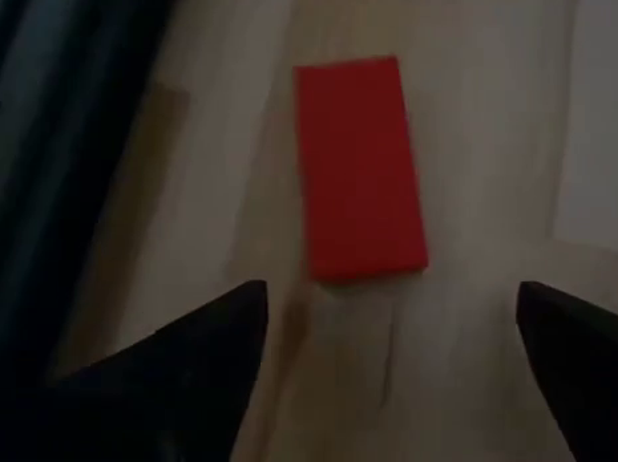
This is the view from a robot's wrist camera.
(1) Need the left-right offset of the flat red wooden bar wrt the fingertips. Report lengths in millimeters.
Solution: 10 to the left
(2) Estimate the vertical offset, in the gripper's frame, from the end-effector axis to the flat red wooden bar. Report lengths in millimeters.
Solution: 31 up
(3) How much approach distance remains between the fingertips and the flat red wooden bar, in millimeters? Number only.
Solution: 20
